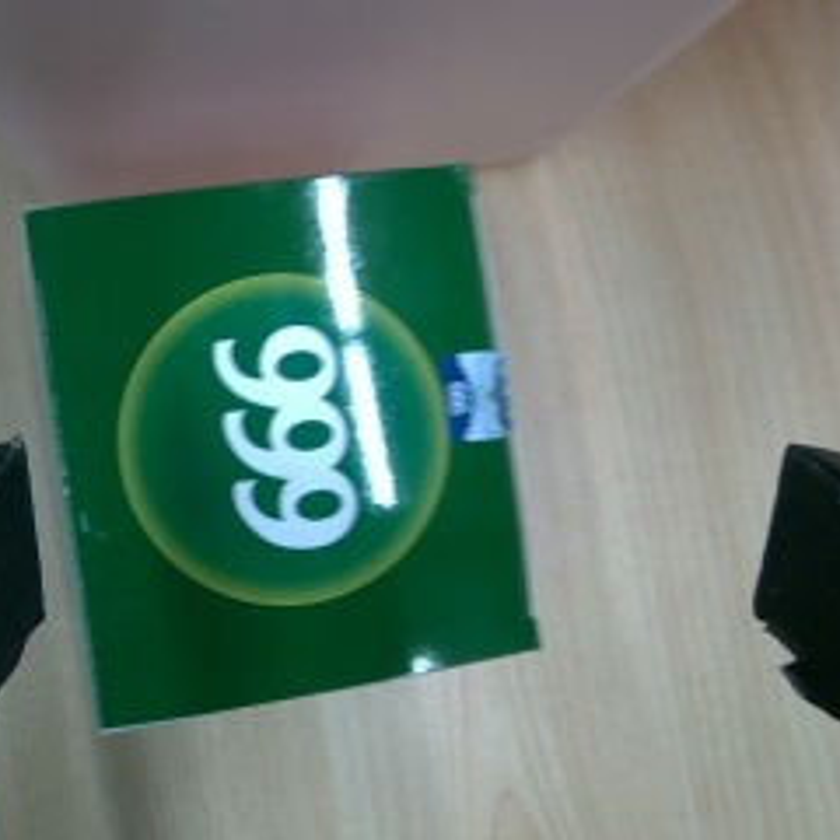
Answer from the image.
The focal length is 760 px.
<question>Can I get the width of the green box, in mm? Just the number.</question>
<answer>75</answer>
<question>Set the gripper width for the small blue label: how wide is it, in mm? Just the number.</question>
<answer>11</answer>
